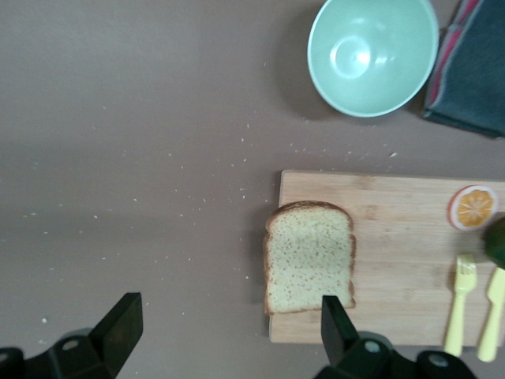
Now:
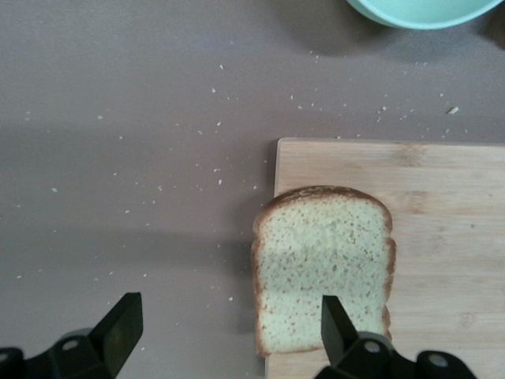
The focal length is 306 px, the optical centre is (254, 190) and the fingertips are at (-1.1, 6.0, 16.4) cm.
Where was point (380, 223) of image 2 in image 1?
[345, 224]
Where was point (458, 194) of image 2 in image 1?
[397, 208]
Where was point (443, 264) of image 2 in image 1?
[389, 254]
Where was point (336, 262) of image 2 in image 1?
[318, 250]
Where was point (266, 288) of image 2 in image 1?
[272, 266]
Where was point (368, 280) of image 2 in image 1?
[338, 262]
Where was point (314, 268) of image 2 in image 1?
[304, 253]
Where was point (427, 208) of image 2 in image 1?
[377, 216]
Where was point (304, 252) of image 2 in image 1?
[297, 242]
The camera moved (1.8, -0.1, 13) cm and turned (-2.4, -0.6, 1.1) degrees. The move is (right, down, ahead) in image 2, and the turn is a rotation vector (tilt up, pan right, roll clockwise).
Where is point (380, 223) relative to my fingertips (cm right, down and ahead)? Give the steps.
Match in image 1: (345, 224)
Lens distortion: small
Corrected for the turn = (345, 224) rotated by (2.4, 0.6, -1.1) degrees = (349, 209)
Parallax in x = 349 - 380 = -31 px
Pixels from centre = 349 - 254 = 95 px
Depth = (focal length * move right - pixels from centre * move ahead) / parallax = (306 * 1.8 - 95 * 13) / (-31) = (550.8 - 1235) / (-31) = -684.2 / (-31) = 22.1 cm
Right of the camera = (x - centre x) * depth / focal length = (380 - 254) * 22.1 / 306 = 9.1 cm
Down from the camera = (y - centre y) * depth / focal length = (223 - 190) * 22.1 / 306 = 2.4 cm
Offset = (right, down, depth) - fingertips = (9.1, 2.4, 22.1) - (-1.1, 6.0, 16.4) = (10.2, -3.6, 5.7) cm
Between the fingers? no
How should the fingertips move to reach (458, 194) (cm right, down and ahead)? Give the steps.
Match in image 1: (397, 208)
Lens distortion: small
Corrected for the turn = (397, 208) rotated by (2.4, 0.6, -1.1) degrees = (401, 192)
Parallax in x = 401 - 458 = -57 px
Pixels from centre = 401 - 254 = 147 px
Depth = (focal length * move right - pixels from centre * move ahead) / parallax = (306 * 1.8 - 147 * 13) / (-57) = (550.8 - 1911) / (-57) = -1360.2 / (-57) = 23.9 cm
Right of the camera ≈ 16.2 cm
Down from the camera ≈ 0.3 cm
Offset = (right, down, depth) - fingertips = (16.2, 0.3, 23.9) - (-1.1, 6.0, 16.4) = (17.3, -5.7, 7.5) cm
Between the fingers? no
